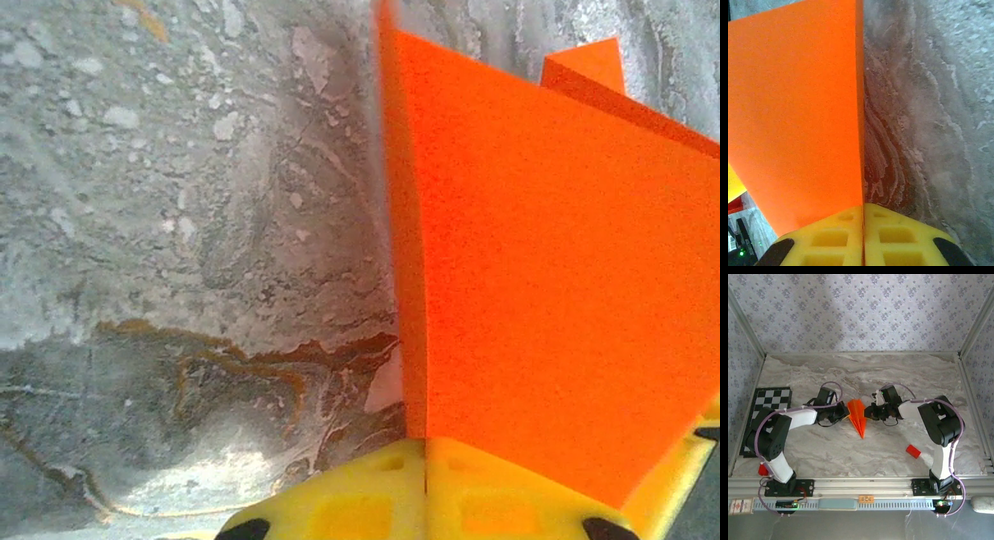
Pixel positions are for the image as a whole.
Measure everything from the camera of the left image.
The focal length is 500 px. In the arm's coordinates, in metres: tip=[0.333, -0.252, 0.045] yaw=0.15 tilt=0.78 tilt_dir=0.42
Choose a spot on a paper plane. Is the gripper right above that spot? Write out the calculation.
Paper plane: at (550, 254)
Where the gripper would land: (333, 409)
Error right in the picture: about 0.018 m
Error up in the picture: about 0.040 m
Picture right, in the arm's axes = (cos(yaw), sin(yaw)) = (cos(0.15), sin(0.15)) = (0.989, 0.149)
Picture up, in the arm's axes = (-sin(yaw), cos(yaw)) = (-0.149, 0.989)
Move = error right * picture right + error up * picture up = 0.018 * (0.989, 0.149) + 0.040 * (-0.149, 0.989) = (0.012, 0.042) m
Target = tip + move = (0.333, -0.252) + (0.012, 0.042) = (0.345, -0.210) m
Length of the move = sqrt(0.012^2 + 0.042^2) = 0.044 m
Lined up (within 0.02 m)? 0.044 >= 0.02, so no
